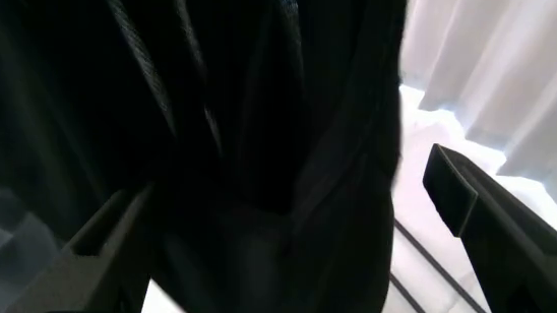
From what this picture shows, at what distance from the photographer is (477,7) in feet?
3.60

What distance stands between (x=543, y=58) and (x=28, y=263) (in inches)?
52.09

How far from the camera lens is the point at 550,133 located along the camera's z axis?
107.1 centimetres

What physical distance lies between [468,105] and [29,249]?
4.754 feet

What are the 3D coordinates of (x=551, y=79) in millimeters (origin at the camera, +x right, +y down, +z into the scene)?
(846, -238, 1017)

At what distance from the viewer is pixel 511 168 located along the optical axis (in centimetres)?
122.5

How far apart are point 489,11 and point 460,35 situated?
0.12 meters

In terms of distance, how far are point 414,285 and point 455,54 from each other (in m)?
0.85

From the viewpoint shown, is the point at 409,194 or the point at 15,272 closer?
the point at 15,272

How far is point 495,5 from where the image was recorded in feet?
3.46

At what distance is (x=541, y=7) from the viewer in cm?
95.0

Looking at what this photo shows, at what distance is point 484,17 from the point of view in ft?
3.60

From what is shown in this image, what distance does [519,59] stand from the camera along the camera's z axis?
3.467 ft

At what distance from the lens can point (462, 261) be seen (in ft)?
3.47

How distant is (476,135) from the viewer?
132.0 centimetres

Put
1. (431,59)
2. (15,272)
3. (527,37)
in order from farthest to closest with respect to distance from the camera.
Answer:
1. (431,59)
2. (527,37)
3. (15,272)

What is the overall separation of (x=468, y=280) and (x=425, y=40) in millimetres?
928

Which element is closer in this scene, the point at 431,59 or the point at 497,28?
the point at 497,28

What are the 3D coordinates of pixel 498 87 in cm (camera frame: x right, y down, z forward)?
(77.4, -24.1, 115.9)

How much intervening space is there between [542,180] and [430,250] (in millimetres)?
506

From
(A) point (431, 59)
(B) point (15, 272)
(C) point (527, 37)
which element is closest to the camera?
(B) point (15, 272)

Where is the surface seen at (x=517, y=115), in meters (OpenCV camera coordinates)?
(0.845, -0.145, 1.159)
